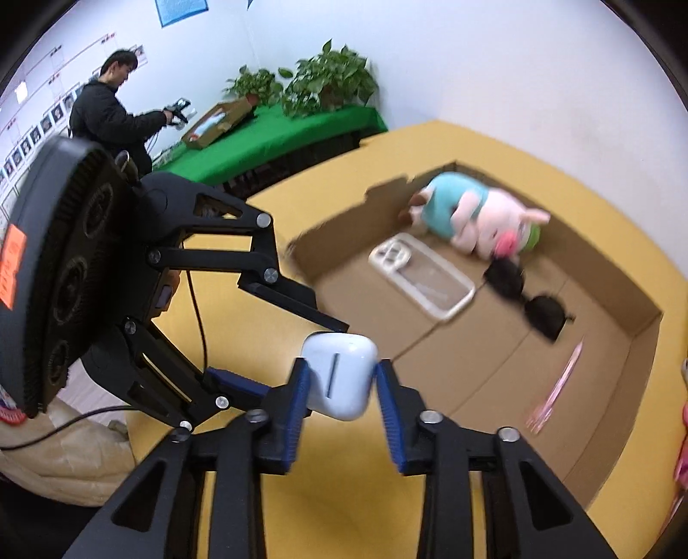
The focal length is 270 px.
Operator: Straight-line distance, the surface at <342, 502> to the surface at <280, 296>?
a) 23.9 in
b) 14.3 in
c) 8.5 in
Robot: c
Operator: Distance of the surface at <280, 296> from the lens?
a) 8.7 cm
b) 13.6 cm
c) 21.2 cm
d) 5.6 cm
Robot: b
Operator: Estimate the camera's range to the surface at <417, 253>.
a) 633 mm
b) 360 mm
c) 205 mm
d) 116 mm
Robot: b
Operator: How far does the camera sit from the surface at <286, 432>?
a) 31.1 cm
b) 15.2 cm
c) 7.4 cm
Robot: c
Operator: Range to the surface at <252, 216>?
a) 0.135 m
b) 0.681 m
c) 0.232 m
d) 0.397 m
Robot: a
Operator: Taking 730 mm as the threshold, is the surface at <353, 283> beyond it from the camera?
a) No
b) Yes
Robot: a
